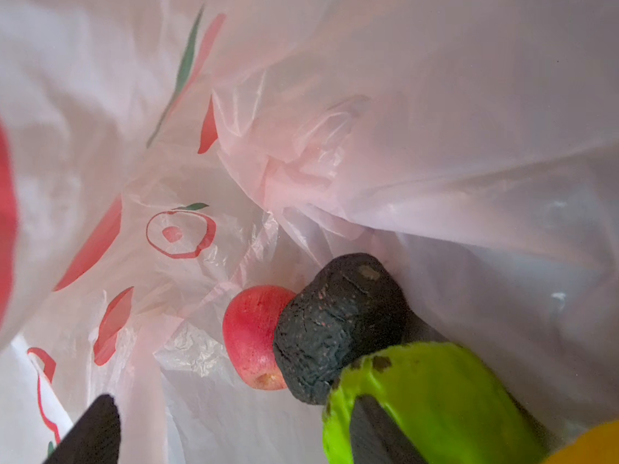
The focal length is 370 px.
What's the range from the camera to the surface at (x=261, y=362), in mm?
Around 198 millimetres
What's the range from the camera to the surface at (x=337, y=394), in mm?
Around 143 millimetres
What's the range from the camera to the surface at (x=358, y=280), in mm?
Around 175 millimetres
